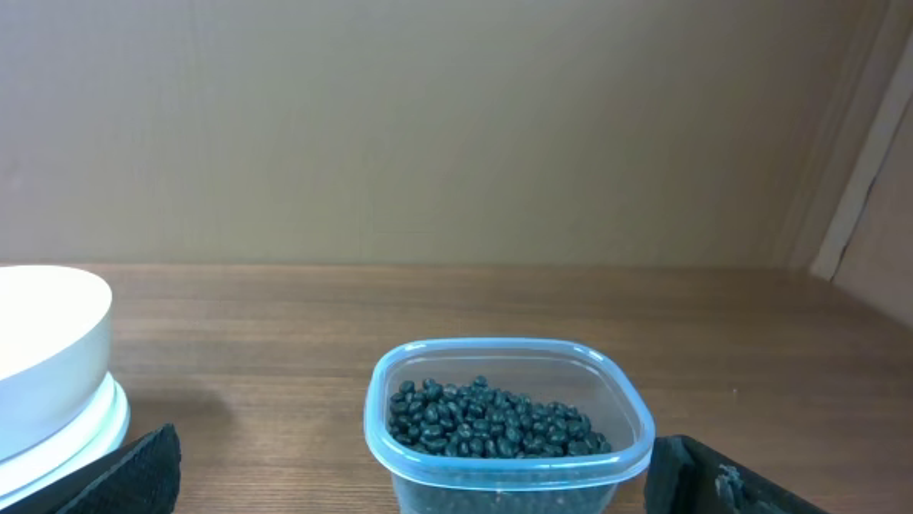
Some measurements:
- For alignment with the white bowl @ <22, 315>, what lateral step should the arm take?
1: right: 30 cm
2: left: 30 cm
- 2
- Approach-axis distance from fingertips to the white bowl @ <22, 315>, please.
1: 24 cm
2: 37 cm
- 1
